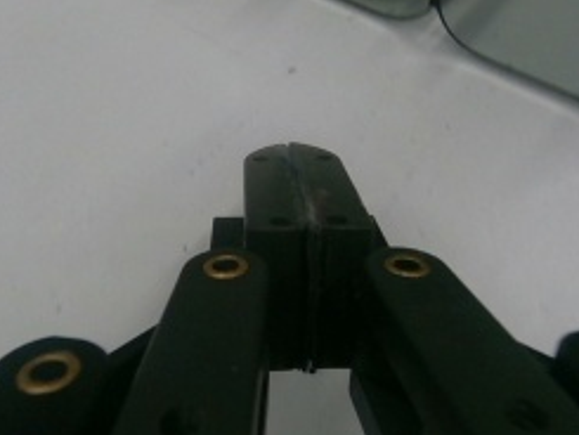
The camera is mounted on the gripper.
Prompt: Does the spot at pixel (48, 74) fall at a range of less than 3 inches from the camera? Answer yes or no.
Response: no

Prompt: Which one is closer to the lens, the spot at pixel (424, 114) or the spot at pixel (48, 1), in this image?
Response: spot at pixel (424, 114)

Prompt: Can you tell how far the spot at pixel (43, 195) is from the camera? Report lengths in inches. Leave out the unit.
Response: 5.4

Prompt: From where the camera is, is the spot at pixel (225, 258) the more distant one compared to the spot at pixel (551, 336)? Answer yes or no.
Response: no

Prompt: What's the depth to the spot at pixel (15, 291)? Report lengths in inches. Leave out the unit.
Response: 4.9

